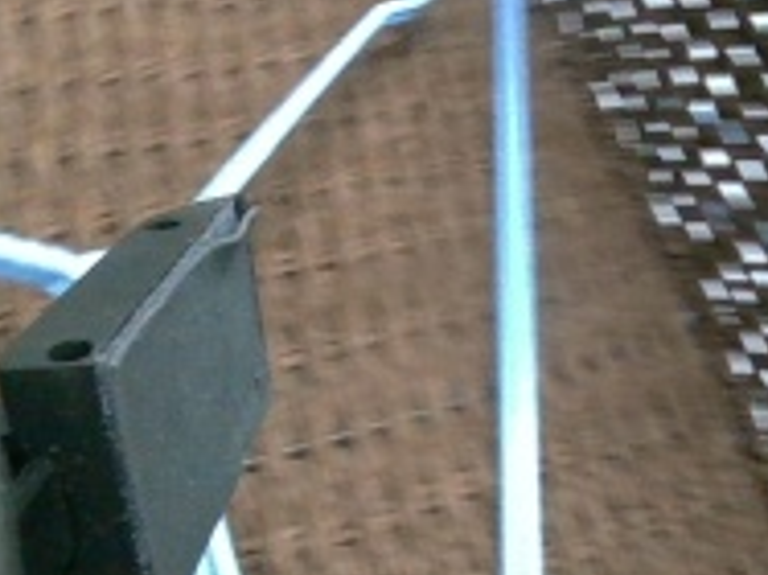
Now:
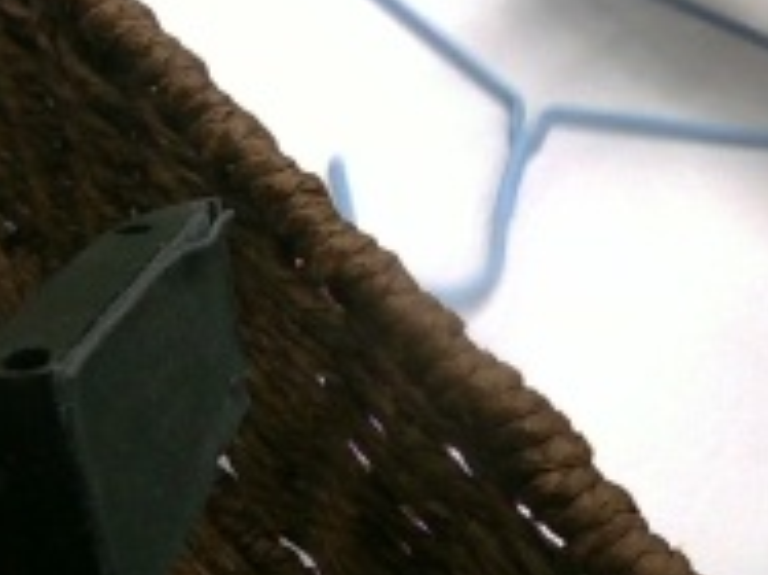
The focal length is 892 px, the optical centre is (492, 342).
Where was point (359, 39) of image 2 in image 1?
out of view
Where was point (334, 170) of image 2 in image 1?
out of view
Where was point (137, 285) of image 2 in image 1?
on the gripper
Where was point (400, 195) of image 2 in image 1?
out of view
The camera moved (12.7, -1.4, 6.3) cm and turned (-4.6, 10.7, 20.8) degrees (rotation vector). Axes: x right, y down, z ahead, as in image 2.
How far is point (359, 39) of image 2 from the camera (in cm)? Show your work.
Match in image 1: out of view, so can't triangulate
Depth ≈ 31.0 cm
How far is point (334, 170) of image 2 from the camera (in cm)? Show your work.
Match in image 1: out of view, so can't triangulate
Depth ≈ 27.6 cm
